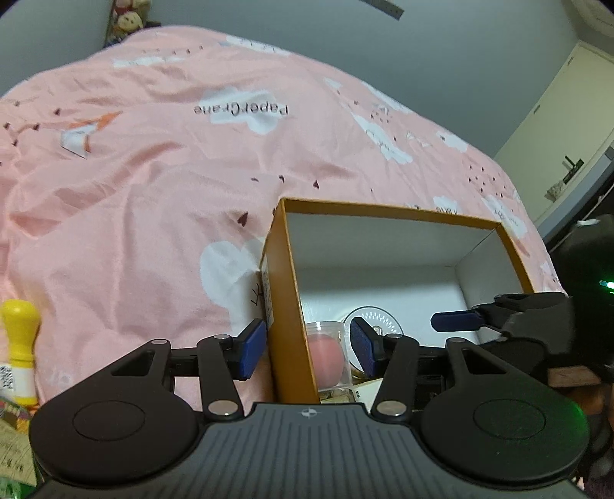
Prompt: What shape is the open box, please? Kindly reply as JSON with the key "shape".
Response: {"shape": "rectangular"}

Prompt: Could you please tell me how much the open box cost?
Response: Can't tell from the photo

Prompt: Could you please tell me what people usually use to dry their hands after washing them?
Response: A towel

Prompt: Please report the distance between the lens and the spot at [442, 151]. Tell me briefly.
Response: Around 89.8cm.

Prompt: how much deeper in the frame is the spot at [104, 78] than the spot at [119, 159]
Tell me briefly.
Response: 8.4cm.

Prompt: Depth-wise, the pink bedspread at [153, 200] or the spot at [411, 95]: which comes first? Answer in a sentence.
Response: The pink bedspread at [153, 200] is closer to the camera.

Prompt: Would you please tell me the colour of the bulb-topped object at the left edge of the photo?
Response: Yellow

